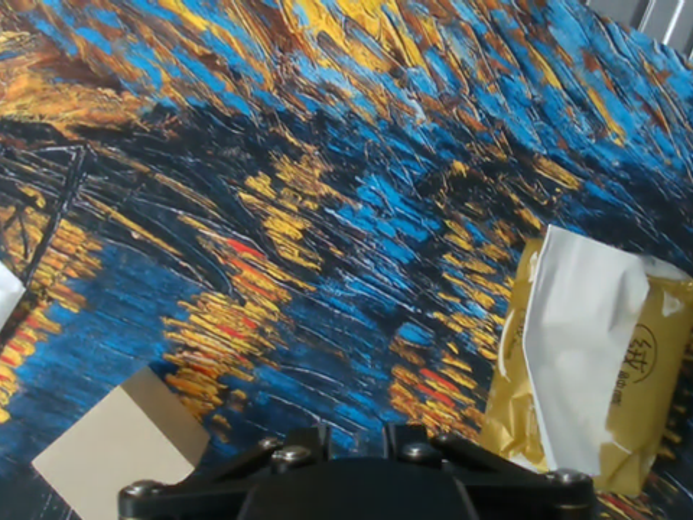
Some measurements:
[request] what depth is the surface at (497, 107) at
Give it in millimetres.
[reply] 406 mm
[request] what is distance of the surface at (582, 403) to the camera
Give it in millimetres.
[reply] 349 mm
[request] Tell me how far into the scene the surface at (178, 324) sits, measured from the camera. Give it in millimetres.
[reply] 395 mm
[request] Estimate, in the real 3D scene, the distance from the surface at (582, 403) to the surface at (107, 126). Give it in millimetres.
[reply] 313 mm
[request] 960 mm — is the surface at (107, 126) closer than that to the camera?
[reply] yes
[request] please estimate depth for the surface at (342, 185)
Give it in millimetres.
[reply] 400 mm
[request] Give me the range from the camera to the surface at (93, 249). Give it in millimetres.
[reply] 392 mm
